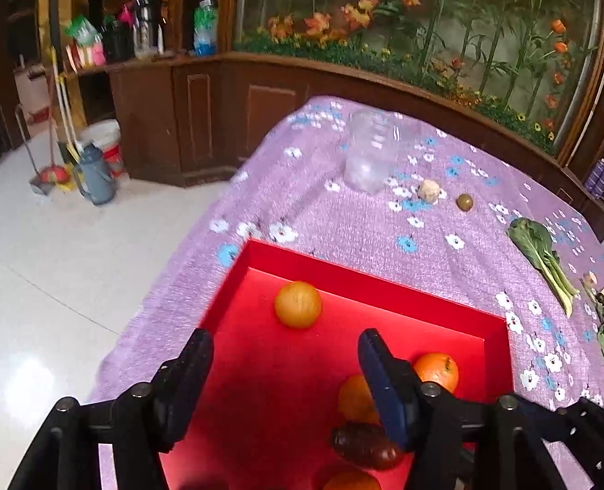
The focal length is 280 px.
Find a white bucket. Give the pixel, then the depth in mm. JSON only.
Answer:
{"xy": [105, 139], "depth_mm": 1220}

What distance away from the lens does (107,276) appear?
1001 mm

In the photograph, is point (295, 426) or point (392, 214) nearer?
point (295, 426)

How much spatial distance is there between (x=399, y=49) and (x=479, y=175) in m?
0.899

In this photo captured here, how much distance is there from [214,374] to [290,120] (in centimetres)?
42.8

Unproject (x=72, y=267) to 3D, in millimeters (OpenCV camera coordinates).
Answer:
(-1073, 91, 991)

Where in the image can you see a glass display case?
(425, 21)

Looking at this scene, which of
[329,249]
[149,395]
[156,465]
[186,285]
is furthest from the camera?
[329,249]

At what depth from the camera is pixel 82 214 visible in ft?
3.993

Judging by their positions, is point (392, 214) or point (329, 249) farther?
point (392, 214)

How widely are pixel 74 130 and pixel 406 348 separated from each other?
80.67 inches

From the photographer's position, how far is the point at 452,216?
0.339 metres

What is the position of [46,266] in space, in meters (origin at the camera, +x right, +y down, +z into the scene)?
(-1.257, 0.087, 0.957)

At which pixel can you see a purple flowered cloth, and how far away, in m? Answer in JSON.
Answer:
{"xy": [379, 235], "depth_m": 0.287}

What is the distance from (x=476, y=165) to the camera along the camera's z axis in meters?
0.488

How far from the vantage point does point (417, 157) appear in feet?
1.433

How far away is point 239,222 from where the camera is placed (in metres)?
0.257

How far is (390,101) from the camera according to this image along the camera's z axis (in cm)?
106.6

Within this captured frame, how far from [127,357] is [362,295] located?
7.24 inches

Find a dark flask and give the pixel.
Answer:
(148,25)

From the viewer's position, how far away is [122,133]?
1260 millimetres
